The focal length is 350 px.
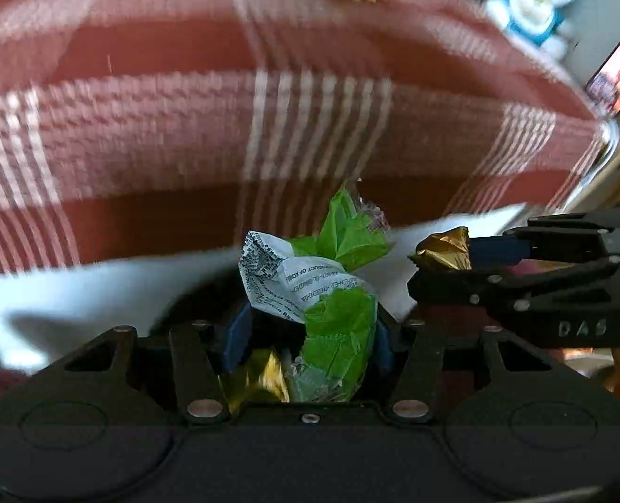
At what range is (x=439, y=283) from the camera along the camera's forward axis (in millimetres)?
165

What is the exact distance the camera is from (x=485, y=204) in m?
0.353

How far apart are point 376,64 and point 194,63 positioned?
115mm

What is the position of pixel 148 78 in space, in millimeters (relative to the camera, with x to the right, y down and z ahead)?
(-83, -87, 149)

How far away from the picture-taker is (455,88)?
8.77 inches

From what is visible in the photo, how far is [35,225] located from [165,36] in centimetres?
15.2

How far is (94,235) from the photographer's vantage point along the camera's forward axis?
0.696 feet

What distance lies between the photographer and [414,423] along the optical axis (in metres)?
0.058

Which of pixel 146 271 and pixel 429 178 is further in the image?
pixel 146 271

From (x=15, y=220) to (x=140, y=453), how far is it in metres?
0.214

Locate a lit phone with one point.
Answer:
(619, 74)

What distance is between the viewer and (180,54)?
0.163 m

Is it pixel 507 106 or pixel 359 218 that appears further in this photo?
pixel 507 106

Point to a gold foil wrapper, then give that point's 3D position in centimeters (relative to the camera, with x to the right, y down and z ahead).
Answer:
[445,250], at (7.5, 0.0, 18.3)

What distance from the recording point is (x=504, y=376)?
67 mm

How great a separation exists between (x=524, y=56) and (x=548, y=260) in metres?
0.346

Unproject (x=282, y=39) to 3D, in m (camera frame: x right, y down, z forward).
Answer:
(-0.018, -0.134, 0.193)

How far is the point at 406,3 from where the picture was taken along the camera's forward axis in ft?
1.085

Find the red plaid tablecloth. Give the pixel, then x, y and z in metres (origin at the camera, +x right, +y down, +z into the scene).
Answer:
(171,124), at (-0.074, -0.067, 0.167)

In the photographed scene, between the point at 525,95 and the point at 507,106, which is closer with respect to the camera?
the point at 507,106
